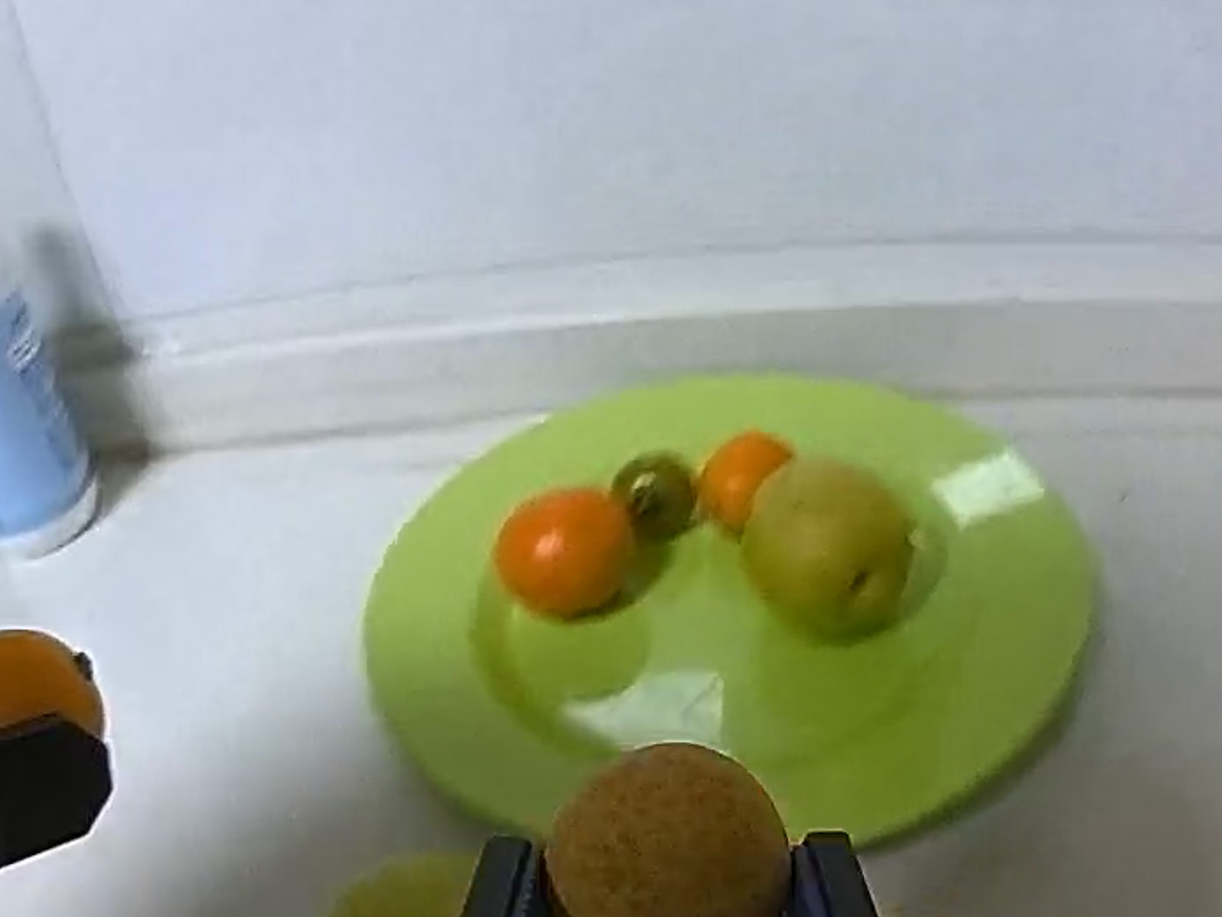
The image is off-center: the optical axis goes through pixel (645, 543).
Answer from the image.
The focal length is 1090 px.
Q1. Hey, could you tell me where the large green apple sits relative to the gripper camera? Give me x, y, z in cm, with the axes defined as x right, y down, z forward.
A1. (4.6, -0.9, 29.8)

